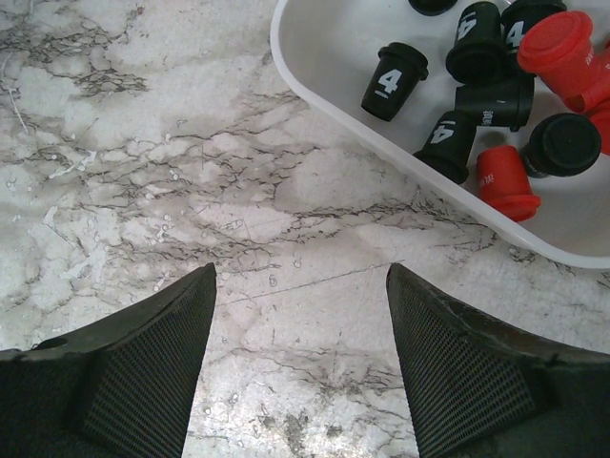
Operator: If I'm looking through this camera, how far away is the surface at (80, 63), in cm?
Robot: about 31.6 cm
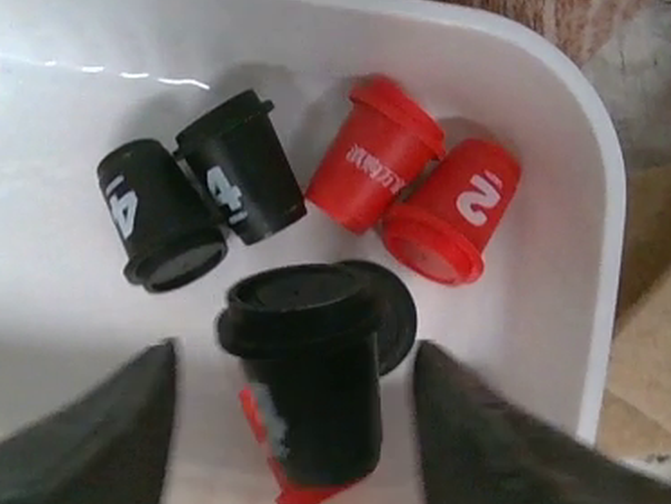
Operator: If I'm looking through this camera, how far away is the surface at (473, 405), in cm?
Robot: about 10.6 cm
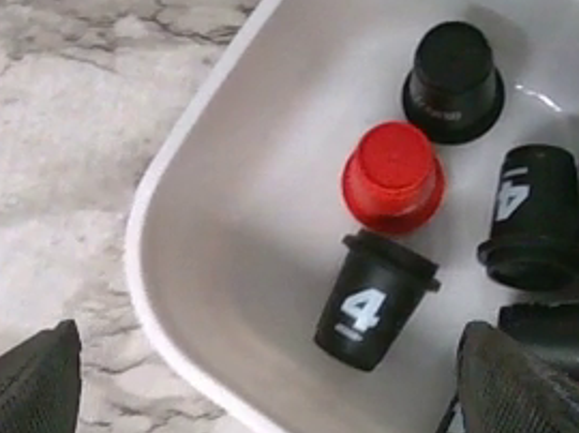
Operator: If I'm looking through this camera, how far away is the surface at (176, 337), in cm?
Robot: about 25.5 cm
